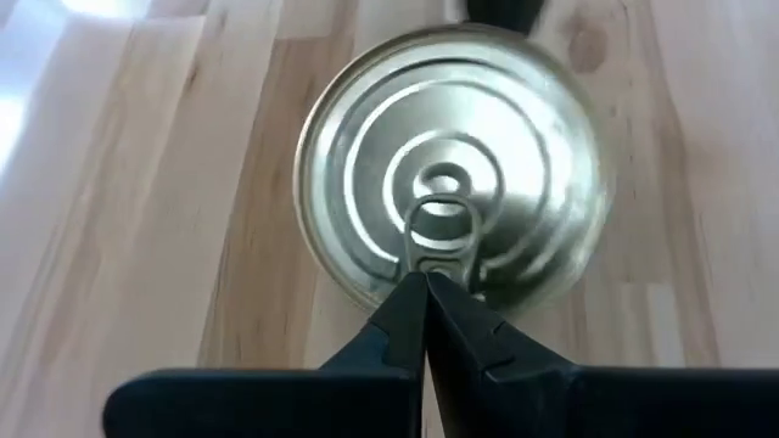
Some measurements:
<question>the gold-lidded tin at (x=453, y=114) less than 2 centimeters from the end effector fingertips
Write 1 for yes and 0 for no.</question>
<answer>0</answer>
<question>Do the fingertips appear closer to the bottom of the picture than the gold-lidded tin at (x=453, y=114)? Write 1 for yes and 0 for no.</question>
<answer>1</answer>
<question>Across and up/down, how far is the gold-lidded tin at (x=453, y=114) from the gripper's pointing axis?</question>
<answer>right 0.7 centimeters, up 4.6 centimeters</answer>
